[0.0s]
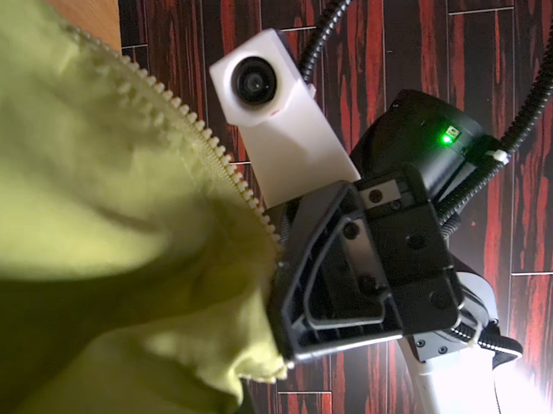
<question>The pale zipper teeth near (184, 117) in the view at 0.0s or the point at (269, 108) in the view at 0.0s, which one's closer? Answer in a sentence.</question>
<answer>The pale zipper teeth near (184, 117) in the view at 0.0s is closer to the camera.</answer>
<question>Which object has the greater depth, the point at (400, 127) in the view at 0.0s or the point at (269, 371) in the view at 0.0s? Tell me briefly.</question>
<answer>The point at (400, 127) in the view at 0.0s, by depth.</answer>
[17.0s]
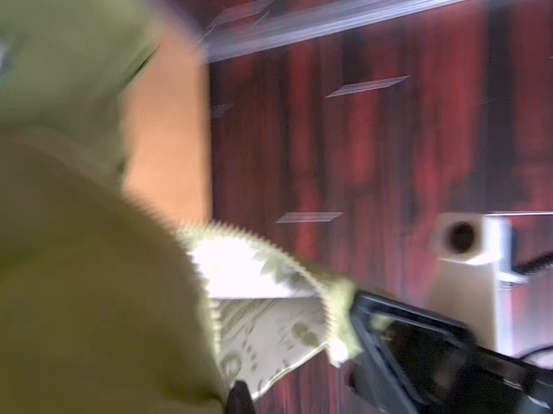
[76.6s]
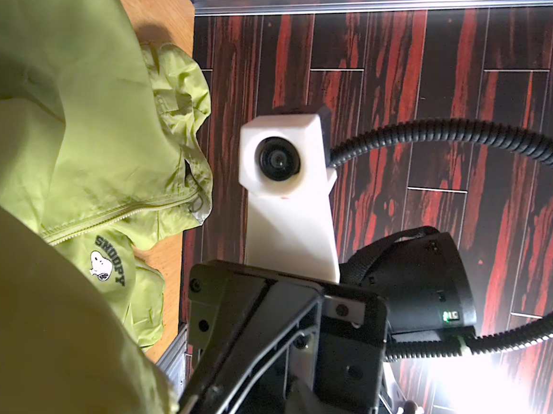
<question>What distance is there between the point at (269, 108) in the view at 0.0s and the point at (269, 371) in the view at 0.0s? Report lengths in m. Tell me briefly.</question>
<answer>About 0.108 m.</answer>
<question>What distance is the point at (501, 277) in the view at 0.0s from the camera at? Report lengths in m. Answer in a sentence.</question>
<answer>It's 0.688 m away.</answer>
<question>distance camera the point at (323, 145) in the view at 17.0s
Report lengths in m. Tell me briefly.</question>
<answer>0.662 m.</answer>
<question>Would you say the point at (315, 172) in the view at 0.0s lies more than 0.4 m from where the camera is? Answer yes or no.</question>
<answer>No.</answer>
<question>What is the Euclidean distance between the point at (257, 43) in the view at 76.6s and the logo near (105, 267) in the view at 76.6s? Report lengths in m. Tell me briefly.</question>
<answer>Just about 0.593 m.</answer>
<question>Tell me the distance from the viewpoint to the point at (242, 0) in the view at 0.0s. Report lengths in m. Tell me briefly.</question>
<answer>Approximately 0.614 m.</answer>
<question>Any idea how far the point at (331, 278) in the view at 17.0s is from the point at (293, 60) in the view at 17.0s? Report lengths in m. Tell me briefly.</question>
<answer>approx 0.569 m</answer>
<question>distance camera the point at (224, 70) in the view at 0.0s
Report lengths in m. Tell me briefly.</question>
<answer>Roughly 0.148 m.</answer>
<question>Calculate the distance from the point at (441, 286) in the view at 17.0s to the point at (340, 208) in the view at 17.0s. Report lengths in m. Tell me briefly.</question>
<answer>Roughly 0.405 m.</answer>
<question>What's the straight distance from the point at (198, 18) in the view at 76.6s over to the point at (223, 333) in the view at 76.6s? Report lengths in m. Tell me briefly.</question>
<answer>Just about 0.789 m.</answer>
